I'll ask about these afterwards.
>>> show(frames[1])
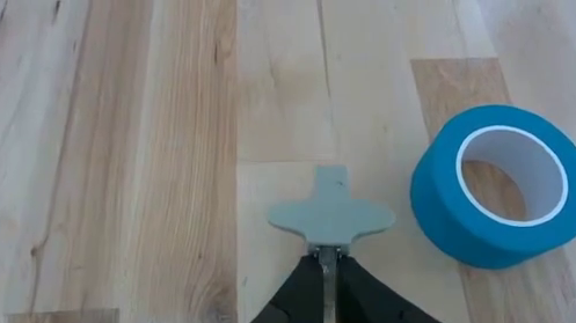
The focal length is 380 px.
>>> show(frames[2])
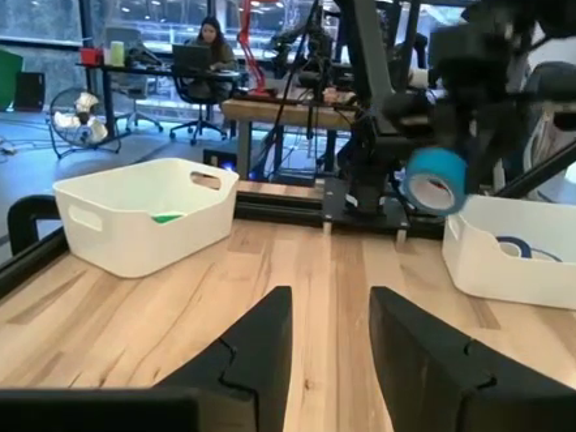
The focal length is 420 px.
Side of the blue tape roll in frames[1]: right.
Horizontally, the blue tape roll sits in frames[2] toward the right.
